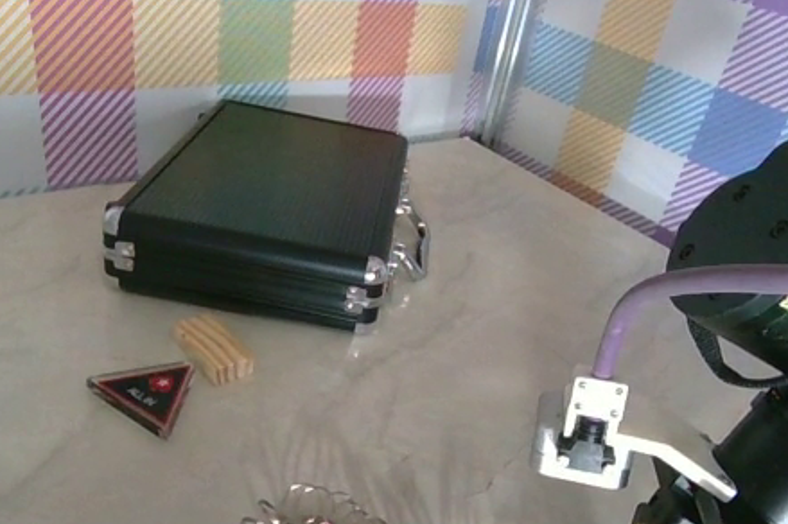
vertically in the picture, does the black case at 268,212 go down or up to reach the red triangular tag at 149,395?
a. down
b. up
a.
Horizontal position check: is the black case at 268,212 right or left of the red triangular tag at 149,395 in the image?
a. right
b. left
a.
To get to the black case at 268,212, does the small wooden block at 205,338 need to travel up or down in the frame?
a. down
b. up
b.
